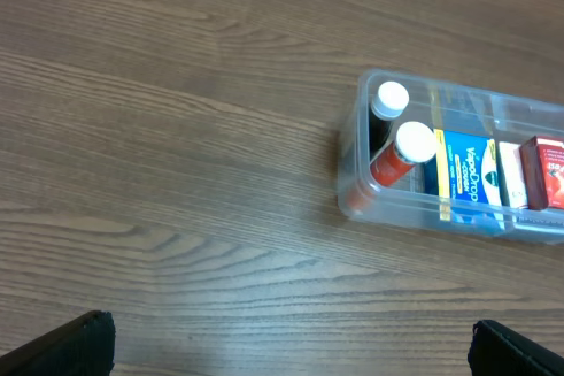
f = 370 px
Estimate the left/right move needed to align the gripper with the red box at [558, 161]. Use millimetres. 294 mm right
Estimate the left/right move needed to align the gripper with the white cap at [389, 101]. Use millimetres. 88 mm right
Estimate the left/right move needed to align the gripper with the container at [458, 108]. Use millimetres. 180 mm right
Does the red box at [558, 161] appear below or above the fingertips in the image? above
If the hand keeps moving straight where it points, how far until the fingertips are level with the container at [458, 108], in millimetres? approx. 332 mm
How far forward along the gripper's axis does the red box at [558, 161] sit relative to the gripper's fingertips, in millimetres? approx. 313 mm
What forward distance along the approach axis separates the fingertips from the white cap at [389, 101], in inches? approx. 10.4 in
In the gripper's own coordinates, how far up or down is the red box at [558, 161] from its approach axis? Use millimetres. 67 mm down
